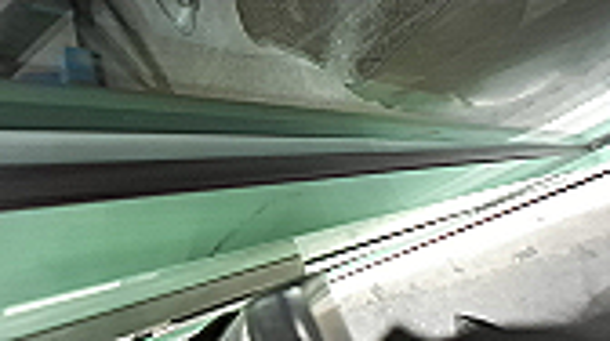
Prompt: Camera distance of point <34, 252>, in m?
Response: 0.11 metres

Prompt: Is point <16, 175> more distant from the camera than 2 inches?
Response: yes

